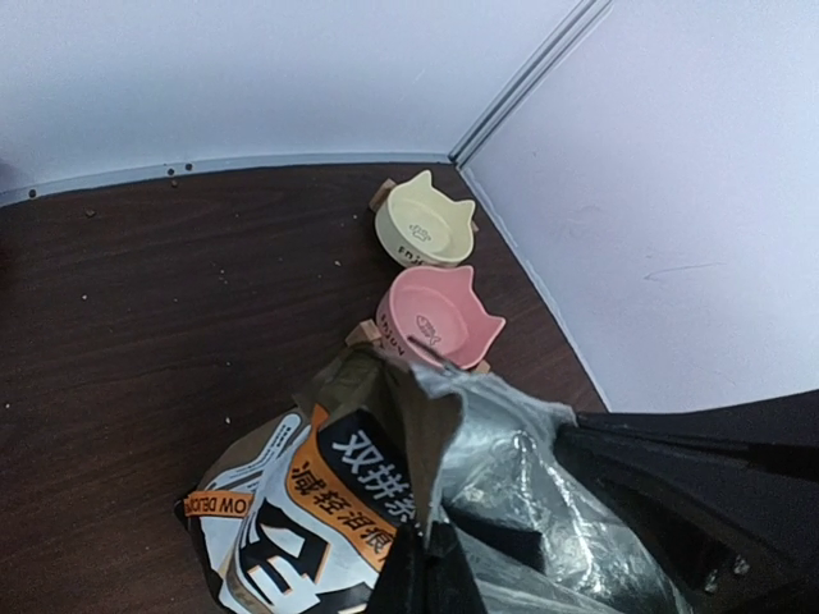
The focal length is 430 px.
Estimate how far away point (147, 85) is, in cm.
33.4
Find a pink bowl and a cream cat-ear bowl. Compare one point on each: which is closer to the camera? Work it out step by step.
Pink bowl: pixel (430, 303), depth: about 50.1 cm
Cream cat-ear bowl: pixel (422, 227), depth: about 56.4 cm
Comparison: 50.1 < 56.4
Closer: pink bowl
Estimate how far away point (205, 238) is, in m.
0.414
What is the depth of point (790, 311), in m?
0.455
